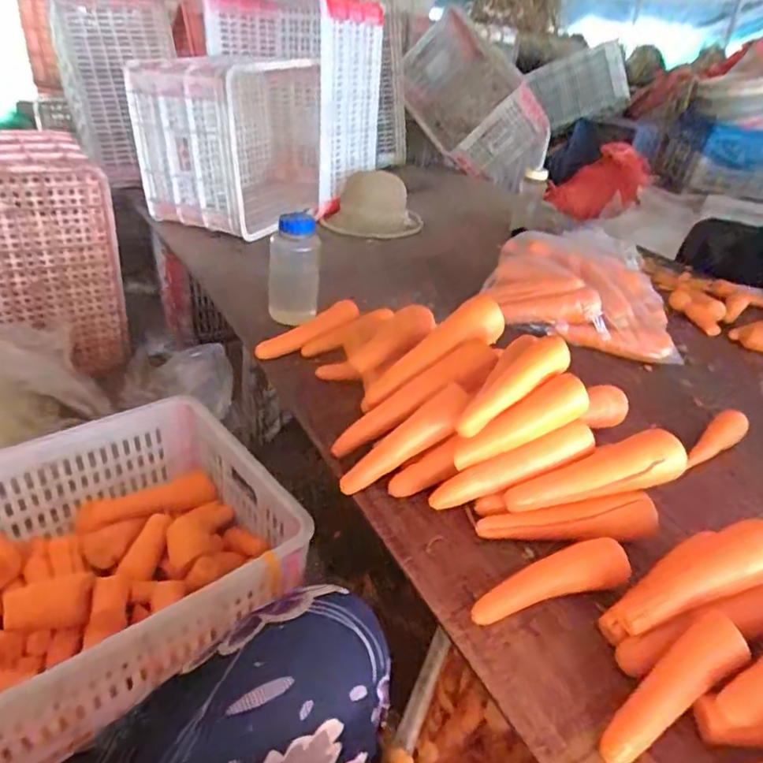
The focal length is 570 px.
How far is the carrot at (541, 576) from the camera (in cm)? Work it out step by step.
Edge pixels: (470, 612), (630, 564)
Physical size ≈ 15.7 cm
Size in the image = √((630 - 470)² + (612 - 564)²) = 167 px
Depth = focal length × physical size / size in the image = 570 × 15.7 / 167 = 53.6 cm
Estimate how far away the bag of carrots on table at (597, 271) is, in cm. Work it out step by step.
Edge pixels: (497, 262), (681, 359)
Physical size ≈ 40.1 cm
Size in the image = √((681 - 497)² + (359 - 262)²) = 208 px
Depth = focal length × physical size / size in the image = 570 × 40.1 / 208 = 109.9 cm
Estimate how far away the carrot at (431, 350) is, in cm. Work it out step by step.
Edge pixels: (364, 392), (504, 317)
Physical size ≈ 20.5 cm
Size in the image = √((504 - 364)² + (392 - 317)²) = 159 px
Depth = focal length × physical size / size in the image = 570 × 20.5 / 159 = 73.5 cm
